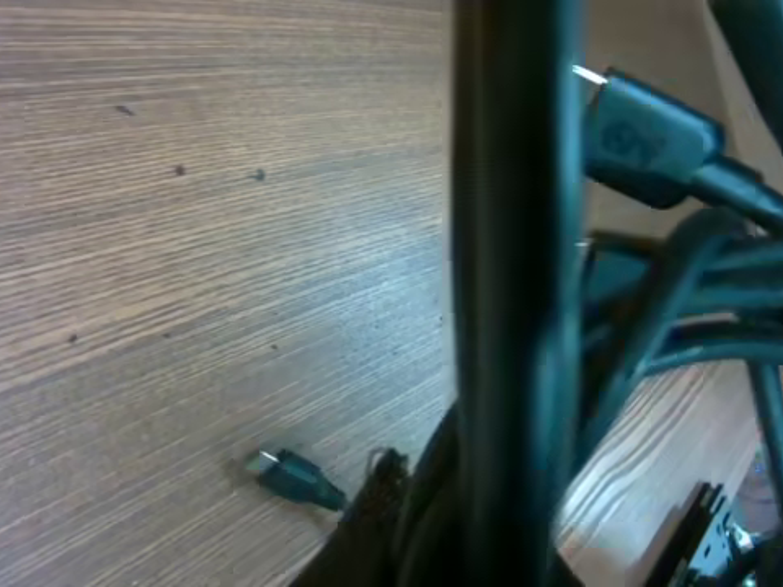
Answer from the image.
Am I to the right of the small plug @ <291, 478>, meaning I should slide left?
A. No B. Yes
B. Yes
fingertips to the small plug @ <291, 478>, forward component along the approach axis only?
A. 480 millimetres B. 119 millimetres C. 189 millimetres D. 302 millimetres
B. 119 millimetres
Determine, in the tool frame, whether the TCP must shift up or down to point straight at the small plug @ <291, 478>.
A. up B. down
B. down
